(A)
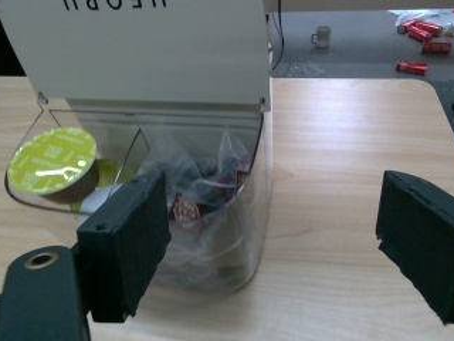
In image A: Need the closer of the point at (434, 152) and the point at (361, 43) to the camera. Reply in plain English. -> Closer: the point at (434, 152)
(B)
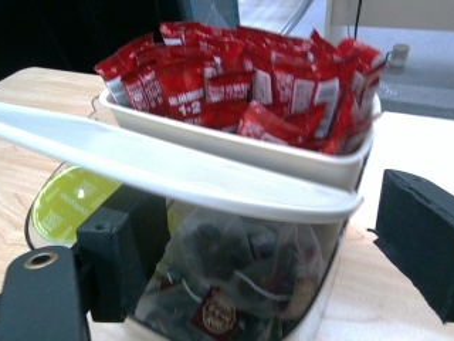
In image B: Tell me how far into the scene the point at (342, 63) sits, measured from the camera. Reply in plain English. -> 5.7 inches from the camera.
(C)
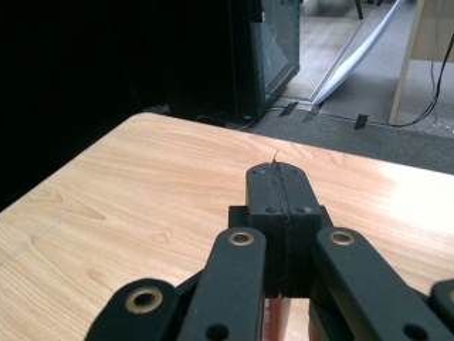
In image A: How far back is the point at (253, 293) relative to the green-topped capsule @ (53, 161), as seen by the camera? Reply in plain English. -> Around 1.6 inches deeper.
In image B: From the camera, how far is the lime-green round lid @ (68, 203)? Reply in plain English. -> Estimated at 6.4 inches.
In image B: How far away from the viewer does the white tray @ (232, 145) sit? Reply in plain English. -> Roughly 5.8 inches.
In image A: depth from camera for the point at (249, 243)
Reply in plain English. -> The depth is 8.1 inches.
